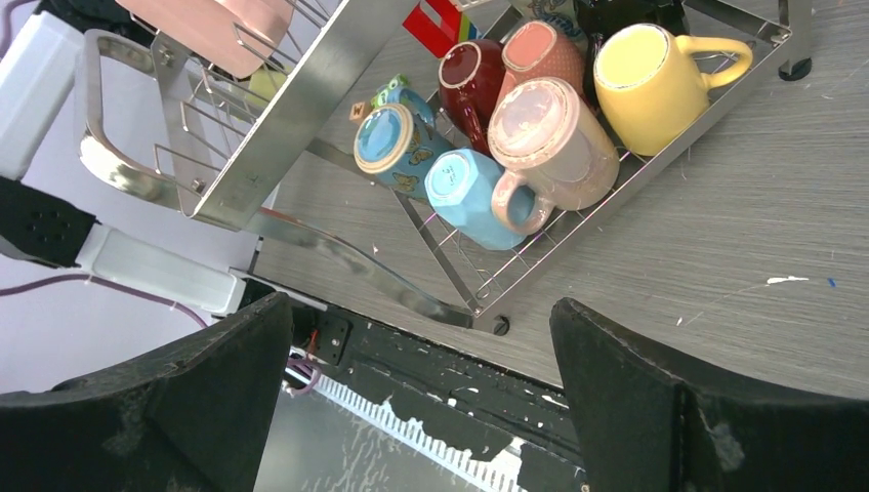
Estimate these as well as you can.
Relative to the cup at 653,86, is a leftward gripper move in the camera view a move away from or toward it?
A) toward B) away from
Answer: B
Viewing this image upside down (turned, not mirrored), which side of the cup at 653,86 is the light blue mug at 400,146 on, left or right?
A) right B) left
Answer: A
